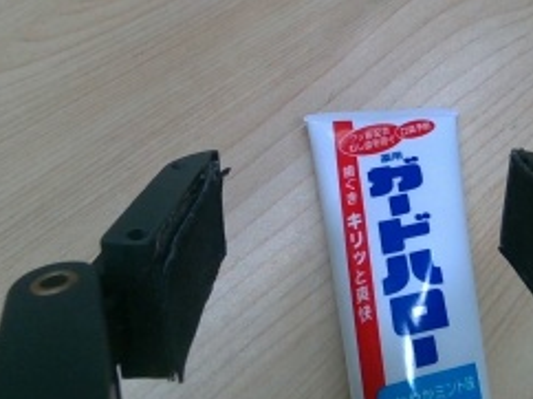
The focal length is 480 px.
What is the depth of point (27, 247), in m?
0.183
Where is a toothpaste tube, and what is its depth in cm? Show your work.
Location: (388, 162)
Opposite edges: (334, 274), (469, 258)
Span in the image = sqrt((469 - 334)**2 + (274 - 258)**2) = 136 px
Physical span ~ 4.6 cm
Depth = focal length * physical span / span in the image = 480 * 4.6 / 136 = 16.2 cm
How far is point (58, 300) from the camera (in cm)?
6.2
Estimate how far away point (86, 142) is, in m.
0.197
